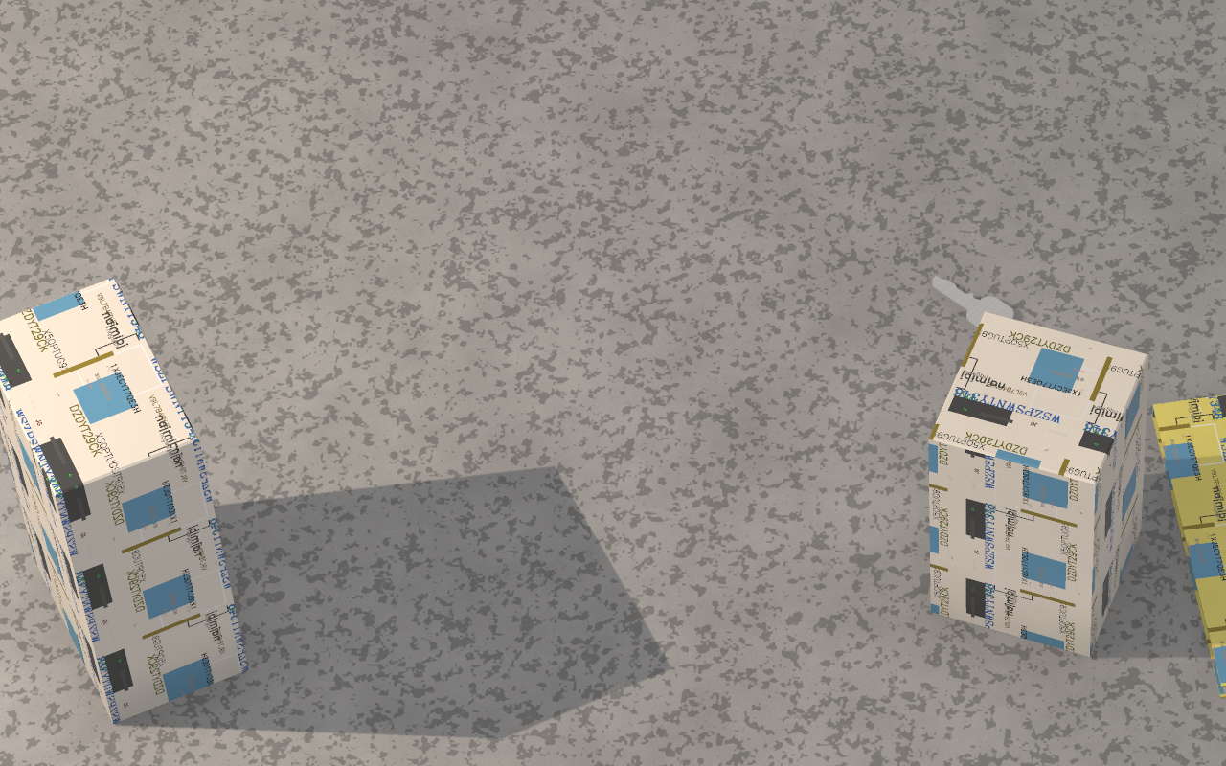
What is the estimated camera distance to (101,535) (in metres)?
1.897

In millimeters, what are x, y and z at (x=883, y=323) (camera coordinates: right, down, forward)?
(122, -27, 2104)

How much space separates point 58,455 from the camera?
187.8 centimetres

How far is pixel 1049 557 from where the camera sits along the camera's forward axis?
1.939 metres

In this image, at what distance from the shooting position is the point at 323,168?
2.182 m

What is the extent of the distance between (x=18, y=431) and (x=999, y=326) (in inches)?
15.99

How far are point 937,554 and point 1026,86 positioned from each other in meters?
0.309

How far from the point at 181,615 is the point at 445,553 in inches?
5.37

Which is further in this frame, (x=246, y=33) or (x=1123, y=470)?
(x=246, y=33)

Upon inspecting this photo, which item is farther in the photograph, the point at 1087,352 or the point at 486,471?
the point at 486,471

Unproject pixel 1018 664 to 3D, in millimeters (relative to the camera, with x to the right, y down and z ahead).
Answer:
(172, 119, 1984)

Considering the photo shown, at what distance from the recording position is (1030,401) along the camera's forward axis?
1915mm

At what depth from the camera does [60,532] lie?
189.8 cm

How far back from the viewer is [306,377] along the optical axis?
2.104 metres

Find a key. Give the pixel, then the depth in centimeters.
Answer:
[971,303], 210.4 centimeters

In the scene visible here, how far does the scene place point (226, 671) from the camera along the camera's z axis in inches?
78.73

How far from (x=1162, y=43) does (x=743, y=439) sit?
0.302 m

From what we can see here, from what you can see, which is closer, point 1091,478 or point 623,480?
point 1091,478
